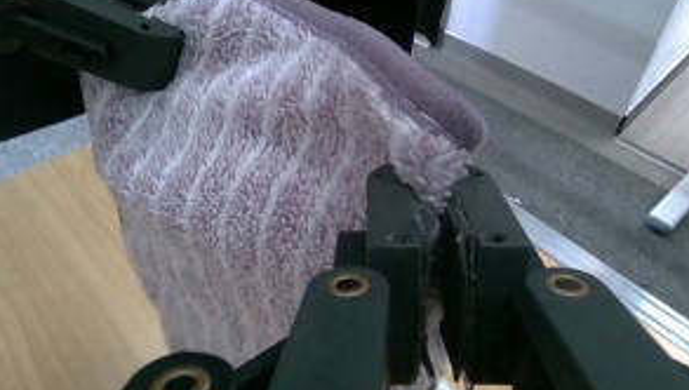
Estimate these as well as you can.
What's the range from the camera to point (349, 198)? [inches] 5.0 inches
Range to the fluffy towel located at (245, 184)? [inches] 6.0 inches
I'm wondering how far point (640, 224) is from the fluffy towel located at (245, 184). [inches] 57.3 inches
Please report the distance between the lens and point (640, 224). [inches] 52.8 inches
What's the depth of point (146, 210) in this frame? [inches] 6.5 inches
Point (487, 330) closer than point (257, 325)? Yes
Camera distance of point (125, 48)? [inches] 6.0 inches
